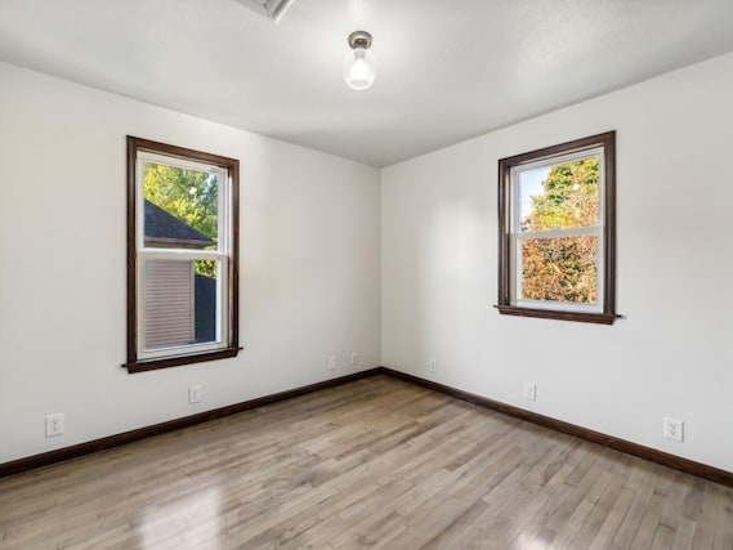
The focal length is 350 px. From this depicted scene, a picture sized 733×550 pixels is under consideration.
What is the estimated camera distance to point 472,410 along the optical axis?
10.8 feet

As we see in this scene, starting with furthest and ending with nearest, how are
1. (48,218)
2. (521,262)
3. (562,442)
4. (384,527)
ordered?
(521,262), (562,442), (48,218), (384,527)

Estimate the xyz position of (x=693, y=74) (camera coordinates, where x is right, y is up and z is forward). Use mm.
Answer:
(2029, 1251, 2284)

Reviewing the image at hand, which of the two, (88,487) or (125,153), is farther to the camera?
(125,153)

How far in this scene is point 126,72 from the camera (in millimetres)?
2209

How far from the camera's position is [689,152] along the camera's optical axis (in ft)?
7.56

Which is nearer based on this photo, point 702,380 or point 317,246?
point 702,380

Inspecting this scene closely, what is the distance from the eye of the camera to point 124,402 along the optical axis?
2.51m

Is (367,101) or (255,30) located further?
(367,101)

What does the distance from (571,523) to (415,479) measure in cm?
81

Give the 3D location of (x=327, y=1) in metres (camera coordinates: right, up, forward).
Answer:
(-0.19, 1.29, 1.67)

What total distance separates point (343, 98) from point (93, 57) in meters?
1.56

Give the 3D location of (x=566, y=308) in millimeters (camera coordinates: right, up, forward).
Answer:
(1612, -271, 2936)

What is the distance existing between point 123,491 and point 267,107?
8.98 feet

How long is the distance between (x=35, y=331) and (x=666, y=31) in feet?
13.3

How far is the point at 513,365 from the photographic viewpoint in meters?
3.18

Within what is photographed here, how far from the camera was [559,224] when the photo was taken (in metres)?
2.98

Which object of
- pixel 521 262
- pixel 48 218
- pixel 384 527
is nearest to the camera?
pixel 384 527

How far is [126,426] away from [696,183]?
4.17m

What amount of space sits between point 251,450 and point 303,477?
1.75ft

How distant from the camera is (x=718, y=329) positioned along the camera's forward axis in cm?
221

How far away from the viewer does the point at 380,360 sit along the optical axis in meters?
4.42

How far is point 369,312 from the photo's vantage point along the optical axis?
429 cm
